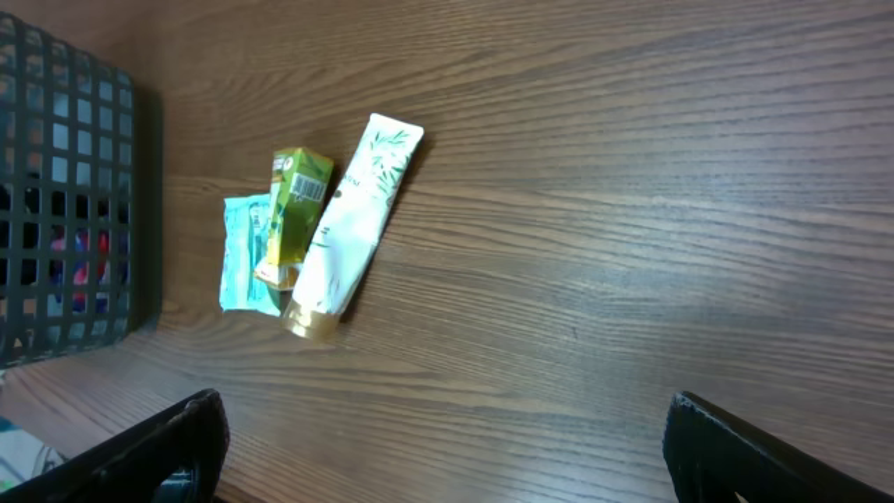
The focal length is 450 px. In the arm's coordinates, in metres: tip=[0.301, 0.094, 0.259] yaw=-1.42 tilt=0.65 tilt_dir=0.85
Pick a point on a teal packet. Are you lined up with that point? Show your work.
Teal packet: at (246, 294)
Going straight down, the gripper lands at: (601, 315)
Offset right in the image ≈ -0.345 m
Offset up in the image ≈ 0.007 m
Image right, in the arm's axes = (cos(yaw), sin(yaw)) = (cos(-1.42), sin(-1.42)) = (0.150, -0.989)
Image up, in the arm's axes = (-sin(yaw), cos(yaw)) = (0.989, 0.150)
Move = offset right × image right + offset up × image up = -0.345 × (0.150, -0.989) + 0.007 × (0.989, 0.150) = (-0.045, 0.342) m
Target = tip + move = (0.301, 0.094) + (-0.045, 0.342) = (0.256, 0.436) m
Distance to move = √((-0.045)² + 0.342²) = 0.345 m
Lined up (within 0.02 m)? 0.345 ≥ 0.02, so no
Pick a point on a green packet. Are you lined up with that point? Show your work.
Green packet: at (305, 168)
Going straight down, the gripper lands at: (601, 315)
Offset right in the image ≈ -0.256 m
Offset up in the image ≈ 0.126 m
Image right, in the arm's axes = (cos(yaw), sin(yaw)) = (cos(-1.42), sin(-1.42)) = (0.150, -0.989)
Image up, in the arm's axes = (-sin(yaw), cos(yaw)) = (0.989, 0.150)
Move = offset right × image right + offset up × image up = -0.256 × (0.150, -0.989) + 0.126 × (0.989, 0.150) = (0.086, 0.272) m
Target = tip + move = (0.301, 0.094) + (0.086, 0.272) = (0.387, 0.366) m
Distance to move = √(0.086² + 0.272²) = 0.285 m
Lined up (within 0.02 m)? 0.285 ≥ 0.02, so no
